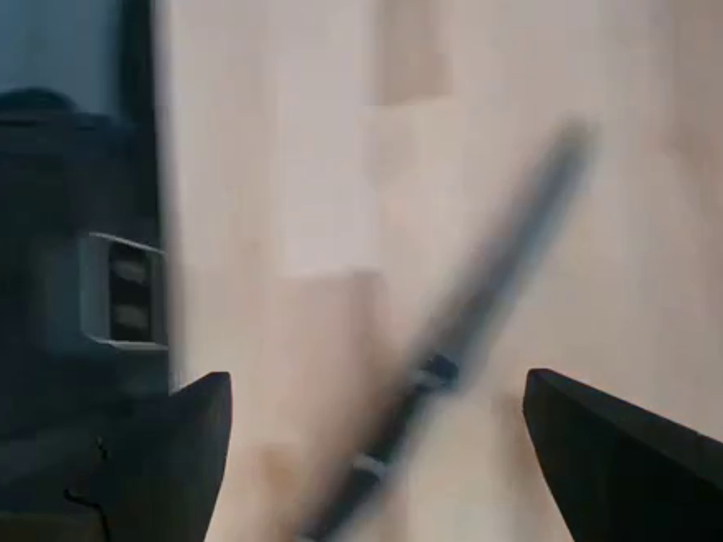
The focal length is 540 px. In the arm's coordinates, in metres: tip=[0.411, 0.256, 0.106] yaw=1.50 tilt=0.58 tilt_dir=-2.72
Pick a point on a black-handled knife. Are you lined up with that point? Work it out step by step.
Black-handled knife: at (443, 366)
Where the gripper would land: (444, 382)
Offset right in the picture ≈ 0.000 m
Offset up in the picture ≈ 0.006 m
Picture right, in the arm's axes = (cos(yaw), sin(yaw)) = (cos(1.50), sin(1.50)) = (0.071, 0.997)
Picture up, in the arm's axes = (-sin(yaw), cos(yaw)) = (-0.997, 0.071)
Move = offset right × picture right + offset up × picture up = 0.000 × (0.071, 0.997) + 0.006 × (-0.997, 0.071) = (-0.006, 0.000) m
Goal = tip + move = (0.411, 0.256) + (-0.006, 0.000) = (0.405, 0.256) m
Length of the move = √((-0.006)² + 0.000²) = 0.006 m
Lined up (within 0.02 m)? 0.006 < 0.02, so yes
